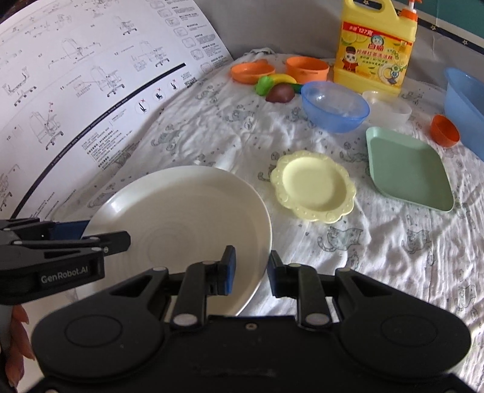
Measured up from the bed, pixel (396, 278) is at 0 millimeters.
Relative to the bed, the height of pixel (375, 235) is 0 millimeters.
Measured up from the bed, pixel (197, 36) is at 72 millimeters.
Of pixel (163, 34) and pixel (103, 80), pixel (103, 80) is lower.
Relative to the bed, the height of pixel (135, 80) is 60 millimeters.
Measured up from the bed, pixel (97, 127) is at 36 millimeters.
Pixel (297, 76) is 18 millimeters above the bed.
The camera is 202 millimeters above the bed.
